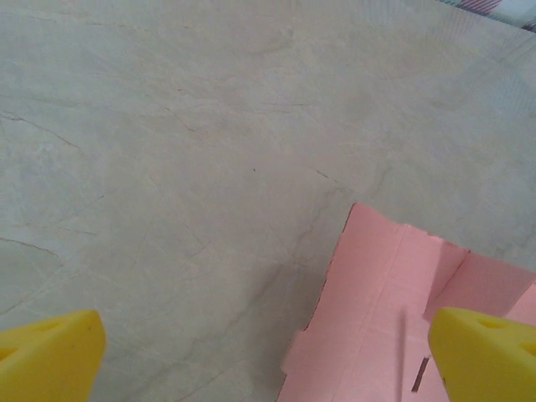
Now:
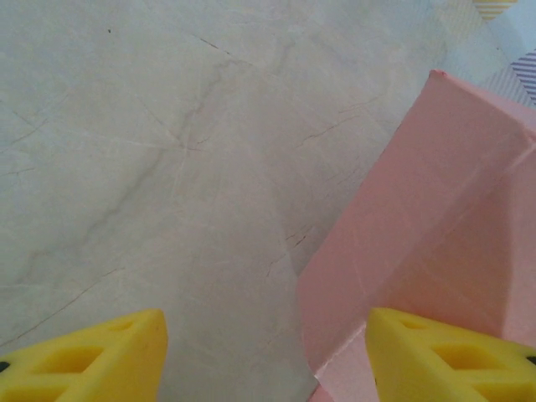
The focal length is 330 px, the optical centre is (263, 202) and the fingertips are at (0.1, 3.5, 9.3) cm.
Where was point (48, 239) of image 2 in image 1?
[203, 330]
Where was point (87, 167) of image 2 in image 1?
[231, 277]
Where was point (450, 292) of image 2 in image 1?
out of view
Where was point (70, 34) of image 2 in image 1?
[230, 174]
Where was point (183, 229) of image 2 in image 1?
[289, 333]
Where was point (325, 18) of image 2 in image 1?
[420, 142]
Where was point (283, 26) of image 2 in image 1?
[383, 153]
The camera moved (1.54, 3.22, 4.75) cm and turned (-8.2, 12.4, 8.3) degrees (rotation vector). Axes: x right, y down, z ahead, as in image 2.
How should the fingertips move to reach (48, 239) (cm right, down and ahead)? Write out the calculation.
Same point in image 1: (203, 330)
Lens distortion: small
Without the rotation = (203, 330) rotated by (8.2, -12.4, -8.3) degrees = (146, 296)
Shift in x = 146 − 48 = 98 px
Pixels from centre = 146 − 263 = -117 px
Depth = (focal length × move right − pixels from centre × move ahead) ÷ shift = (330 × 1.54 − (-117) × 4.75) ÷ 98 = (508.2 − (-555.75)) ÷ 98 = 1063.95 ÷ 98 = 10.9 cm
Right of the camera = (x − centre x) × depth ÷ focal length = (48 − 263) × 10.9 ÷ 330 = -7.1 cm
Down from the camera = (y − centre y) × depth ÷ focal length = (239 − 202) × 10.9 ÷ 330 = 1.2 cm
From the fingertips = (right, down, depth) − fingertips = (-7.1, 1.2, 10.9) − (0.1, 3.5, 9.3) = (-7.2, -2.3, 1.6) cm
Would the fingertips close on that exact spot? no
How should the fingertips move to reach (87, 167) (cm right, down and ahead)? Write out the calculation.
Same point in image 1: (231, 277)
Lens distortion: small
Without the rotation = (231, 277) rotated by (8.2, -12.4, -8.3) degrees = (166, 240)
Shift in x = 166 − 87 = 79 px
Pixels from centre = 166 − 263 = -97 px
Depth = (focal length × move right − pixels from centre × move ahead) ÷ shift = (330 × 1.54 − (-97) × 4.75) ÷ 79 = (508.2 − (-460.75)) ÷ 79 = 968.95 ÷ 79 = 12.3 cm
Right of the camera = (x − centre x) × depth ÷ focal length = (87 − 263) × 12.3 ÷ 330 = -6.6 cm
Down from the camera = (y − centre y) × depth ÷ focal length = (167 − 202) × 12.3 ÷ 330 = -1.3 cm
From the fingertips = (right, down, depth) − fingertips = (-6.6, -1.3, 12.3) − (0.1, 3.5, 9.3) = (-6.7, -4.8, 3.0) cm
Would the fingertips close on that exact spot? no
